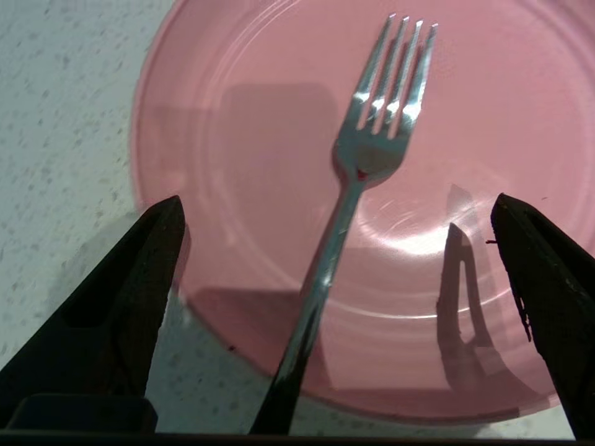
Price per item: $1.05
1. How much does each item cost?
Each item costs $1.05.
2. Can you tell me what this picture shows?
A metal fork lies over a round pink plate on a pale speckled surface, with black gripper fingers on either side.
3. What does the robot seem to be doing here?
It seems to be picking up or placing a piece of cutlery at a plate.
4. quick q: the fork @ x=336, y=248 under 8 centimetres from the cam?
no
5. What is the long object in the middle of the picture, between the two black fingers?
A metal fork
